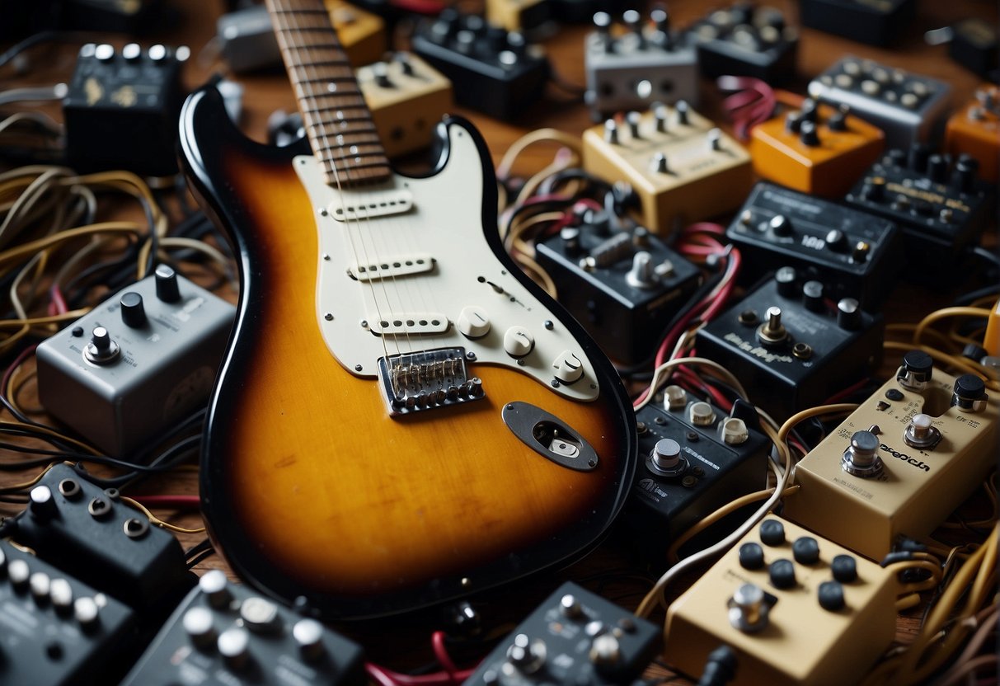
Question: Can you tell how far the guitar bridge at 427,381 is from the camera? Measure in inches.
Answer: 53 inches.

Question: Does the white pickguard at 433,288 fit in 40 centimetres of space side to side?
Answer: Yes.

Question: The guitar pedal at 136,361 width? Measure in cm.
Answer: 12 centimetres.

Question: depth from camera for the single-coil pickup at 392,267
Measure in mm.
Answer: 1442 millimetres.

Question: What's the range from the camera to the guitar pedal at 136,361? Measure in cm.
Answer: 144 centimetres.

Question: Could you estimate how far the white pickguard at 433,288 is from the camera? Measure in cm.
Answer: 143 centimetres.

